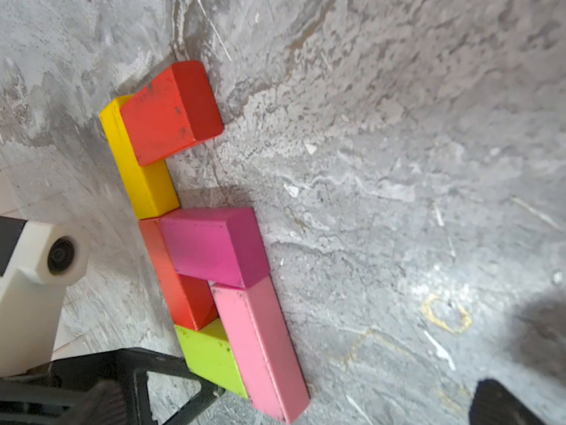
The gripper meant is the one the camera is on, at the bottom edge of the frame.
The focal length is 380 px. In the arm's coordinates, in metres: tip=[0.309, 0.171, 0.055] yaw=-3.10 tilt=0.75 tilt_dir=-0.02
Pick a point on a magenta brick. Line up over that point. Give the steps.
Magenta brick: at (213, 239)
Where the gripper would land: (397, 309)
Error right in the picture ≈ -0.078 m
Error up in the picture ≈ -0.002 m
Picture right, in the arm's axes = (cos(yaw), sin(yaw)) = (cos(-3.10), sin(-3.10)) = (-0.999, -0.042)
Picture up, in the arm's axes = (-sin(yaw), cos(yaw)) = (0.042, -0.999)
Move = error right · picture right + error up · picture up = -0.078 · (-0.999, -0.042) + (-0.002) · (0.042, -0.999) = (0.078, 0.005) m
Goal = tip + move = (0.309, 0.171) + (0.078, 0.005) = (0.387, 0.176) m
Distance to move = √(0.078² + 0.005²) = 0.078 m
Already lined up (within 0.02 m)? 0.078 ≥ 0.02, so no
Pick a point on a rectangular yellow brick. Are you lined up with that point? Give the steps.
Rectangular yellow brick: at (148, 184)
Where the gripper would land: (397, 309)
Error right in the picture ≈ -0.135 m
Error up in the picture ≈ 0.005 m
Picture right, in the arm's axes = (cos(yaw), sin(yaw)) = (cos(-3.10), sin(-3.10)) = (-0.999, -0.042)
Picture up, in the arm's axes = (-sin(yaw), cos(yaw)) = (0.042, -0.999)
Move = error right · picture right + error up · picture up = -0.135 · (-0.999, -0.042) + 0.005 · (0.042, -0.999) = (0.135, 0.001) m
Goal = tip + move = (0.309, 0.171) + (0.135, 0.001) = (0.444, 0.172) m
Distance to move = √(0.135² + 0.001²) = 0.135 m
Lined up (within 0.02 m)? 0.135 ≥ 0.02, so no
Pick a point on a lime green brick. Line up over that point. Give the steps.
Lime green brick: at (205, 344)
Where the gripper would land: (397, 309)
Error right in the picture ≈ -0.097 m
Error up in the picture ≈ -0.070 m
Picture right, in the arm's axes = (cos(yaw), sin(yaw)) = (cos(-3.10), sin(-3.10)) = (-0.999, -0.042)
Picture up, in the arm's axes = (-sin(yaw), cos(yaw)) = (0.042, -0.999)
Move = error right · picture right + error up · picture up = -0.097 · (-0.999, -0.042) + (-0.070) · (0.042, -0.999) = (0.094, 0.074) m
Goal = tip + move = (0.309, 0.171) + (0.094, 0.074) = (0.403, 0.245) m
Distance to move = √(0.094² + 0.074²) = 0.120 m
Already lined up (within 0.02 m)? 0.120 ≥ 0.02, so no
